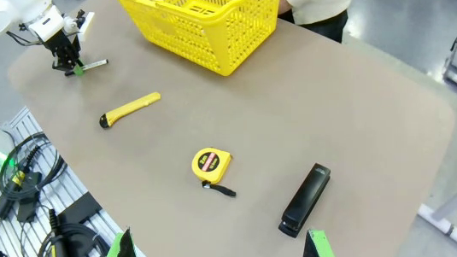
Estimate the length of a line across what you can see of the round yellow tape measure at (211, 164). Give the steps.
True span ≈ 7.2 cm
Endpoints: (209, 148), (215, 189)
Apparent span = √((215 − 209)² + (189 − 148)²) = 41 px
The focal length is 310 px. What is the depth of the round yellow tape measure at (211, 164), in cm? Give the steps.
Depth = focal length × true span ÷ apparent span = 310 × 7.2 ÷ 41 = 54.4 cm
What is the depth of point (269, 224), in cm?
47.5
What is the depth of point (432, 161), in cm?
46.5
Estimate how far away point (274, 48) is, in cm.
66.8
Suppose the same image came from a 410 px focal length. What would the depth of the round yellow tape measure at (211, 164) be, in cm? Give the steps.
Depth = focal length × true span ÷ apparent span = 410 × 7.2 ÷ 41 = 72.0 cm
